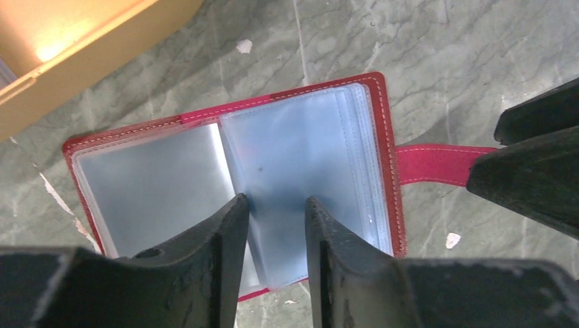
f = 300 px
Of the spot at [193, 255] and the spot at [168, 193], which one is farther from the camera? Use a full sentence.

Of the spot at [168, 193] and the spot at [193, 255], the more remote from the camera is the spot at [168, 193].

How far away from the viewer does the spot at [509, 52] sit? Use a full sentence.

The estimated depth of the spot at [509, 52] from the camera is 0.155 m.

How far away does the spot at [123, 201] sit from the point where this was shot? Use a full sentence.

The spot at [123, 201] sits 0.123 m from the camera.

